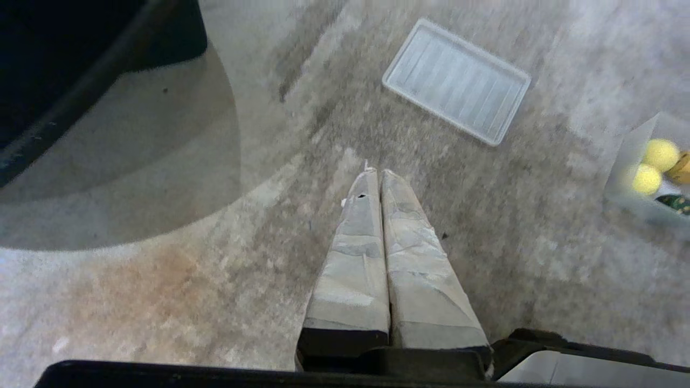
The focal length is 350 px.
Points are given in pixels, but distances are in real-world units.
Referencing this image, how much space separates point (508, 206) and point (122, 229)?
71.8 centimetres

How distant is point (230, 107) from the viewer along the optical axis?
0.685 m

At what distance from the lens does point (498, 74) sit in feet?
2.391

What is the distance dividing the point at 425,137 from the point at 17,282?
2.546ft

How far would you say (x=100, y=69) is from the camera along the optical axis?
0.221 metres

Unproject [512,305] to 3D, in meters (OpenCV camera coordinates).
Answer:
(0.304, 0.194, 0.631)

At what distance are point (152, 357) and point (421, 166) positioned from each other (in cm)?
58.3

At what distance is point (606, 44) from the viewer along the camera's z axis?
0.766m

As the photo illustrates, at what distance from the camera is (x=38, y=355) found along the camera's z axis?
1.877 feet

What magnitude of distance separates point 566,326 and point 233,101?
75.8cm

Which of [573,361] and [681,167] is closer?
[573,361]

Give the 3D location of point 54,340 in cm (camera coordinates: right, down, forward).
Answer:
(-48.7, 23.7, 57.8)

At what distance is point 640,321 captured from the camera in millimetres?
637

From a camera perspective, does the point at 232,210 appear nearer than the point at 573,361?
No

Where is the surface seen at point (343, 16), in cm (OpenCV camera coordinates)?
(-0.5, -39.1, 74.4)

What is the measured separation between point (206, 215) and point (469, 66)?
609 mm

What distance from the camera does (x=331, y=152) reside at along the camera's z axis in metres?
0.675

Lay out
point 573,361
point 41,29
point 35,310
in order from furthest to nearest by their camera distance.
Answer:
point 35,310 → point 573,361 → point 41,29

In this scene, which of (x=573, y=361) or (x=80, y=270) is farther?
(x=80, y=270)

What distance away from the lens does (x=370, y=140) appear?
2.247 ft

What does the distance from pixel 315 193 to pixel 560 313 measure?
1.644 feet

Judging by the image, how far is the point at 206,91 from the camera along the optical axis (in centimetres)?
68.9

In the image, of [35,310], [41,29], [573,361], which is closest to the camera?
[41,29]
